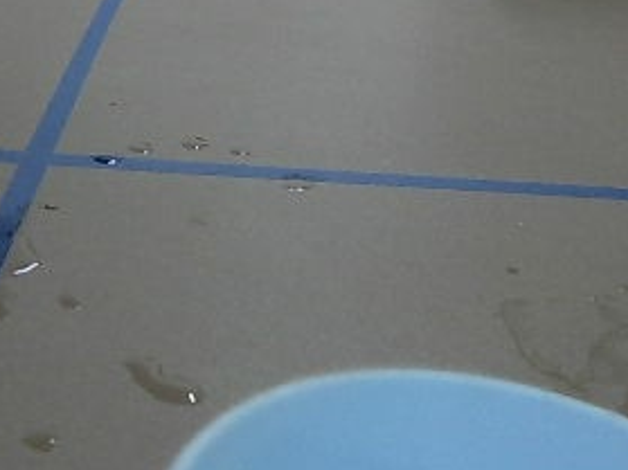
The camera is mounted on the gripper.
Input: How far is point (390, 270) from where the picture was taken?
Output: That's 33.6 centimeters.
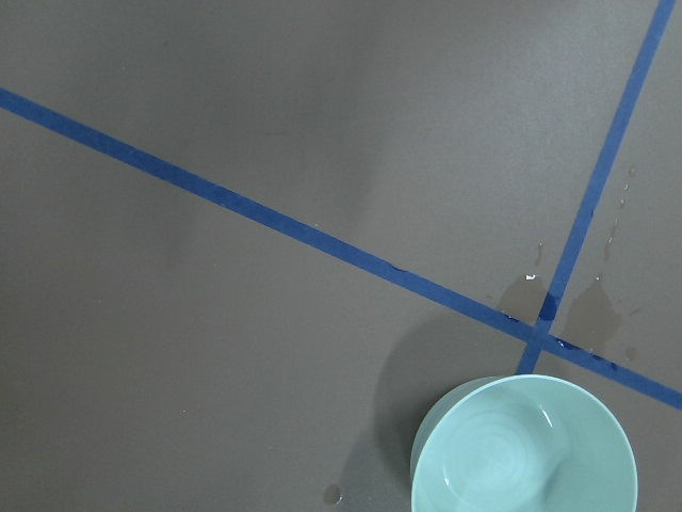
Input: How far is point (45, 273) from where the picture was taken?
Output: That's 26.9 centimeters.
